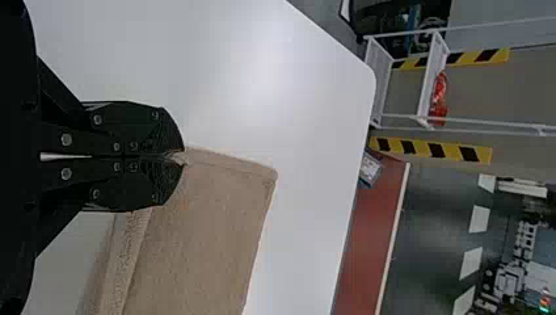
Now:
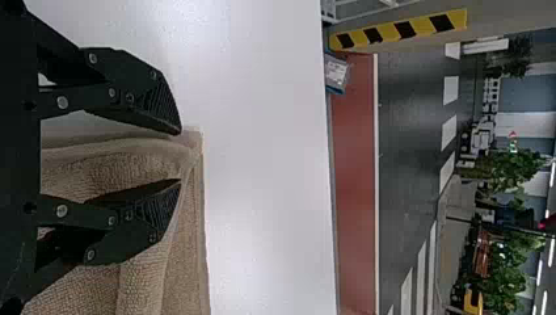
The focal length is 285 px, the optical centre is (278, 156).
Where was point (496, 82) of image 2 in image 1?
[532, 228]
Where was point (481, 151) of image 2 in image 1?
[506, 297]
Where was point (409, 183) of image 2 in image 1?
[418, 301]
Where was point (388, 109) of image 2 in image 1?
[410, 218]
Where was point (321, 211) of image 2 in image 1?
[336, 249]
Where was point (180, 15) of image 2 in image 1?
[302, 111]
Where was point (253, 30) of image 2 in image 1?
[330, 126]
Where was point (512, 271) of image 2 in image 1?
out of view
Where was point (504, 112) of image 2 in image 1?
[538, 263]
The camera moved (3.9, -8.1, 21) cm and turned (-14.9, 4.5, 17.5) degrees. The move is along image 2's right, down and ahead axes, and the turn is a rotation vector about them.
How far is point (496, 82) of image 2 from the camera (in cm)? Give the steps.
Match in image 1: (532, 228)
Lens distortion: small
Corrected for the turn = (532, 228) rotated by (14.9, -4.5, -17.5) degrees = (494, 80)
Parallax in x = 494 - 496 = -2 px, too small to triangulate
Estimated depth ≈ 1207.8 cm
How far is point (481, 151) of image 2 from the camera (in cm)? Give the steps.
Match in image 1: (506, 297)
Lens distortion: small
Corrected for the turn = (506, 297) rotated by (14.9, -4.5, -17.5) degrees = (478, 148)
Parallax in x = 478 - 481 = -3 px, too small to triangulate
Estimated depth ≈ 799.9 cm
